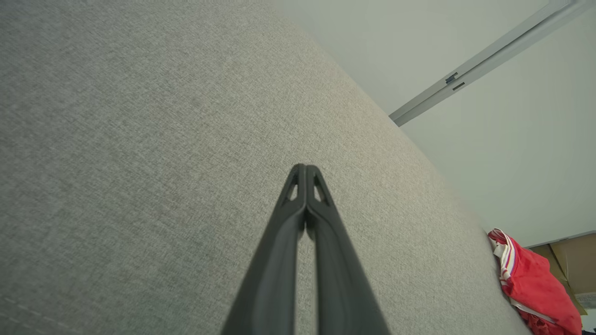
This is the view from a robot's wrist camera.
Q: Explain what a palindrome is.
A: A palindrome is a word or phrase that reads the same forwards and backwards, such as "level".
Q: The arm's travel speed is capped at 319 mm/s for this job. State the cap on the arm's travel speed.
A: 319 mm/s
Q: How distant is the garment seen at (535, 284) from the spot at (445, 210)?
A: Roughly 0.245 m in a straight line.
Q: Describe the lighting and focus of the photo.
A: The light is soft and fairly dim, and the near part of the gripper is blurred while its tips are clearer.
Q: Distance of the spot at (405, 144) from the lens?
A: That's 0.413 m.
Q: How far away does the garment seen at (535, 284) sit from the point where this was shot?
A: It's about 0.402 m away.
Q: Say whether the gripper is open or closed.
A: The gripper is closed, with its tips together.
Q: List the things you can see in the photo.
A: There is a dark gripper, a grey textured surface, a red cloth with white trim, a brown box-like item, and a pale wall or panel with a metal strip.
